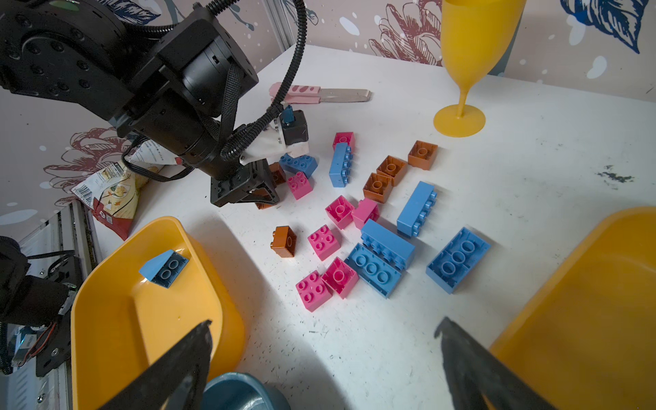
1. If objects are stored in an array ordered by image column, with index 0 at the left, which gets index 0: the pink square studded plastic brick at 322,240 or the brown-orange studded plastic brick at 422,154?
the pink square studded plastic brick
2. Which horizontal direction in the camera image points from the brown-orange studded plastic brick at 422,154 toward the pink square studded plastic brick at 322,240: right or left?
left
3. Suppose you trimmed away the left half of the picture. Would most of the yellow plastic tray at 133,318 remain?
no
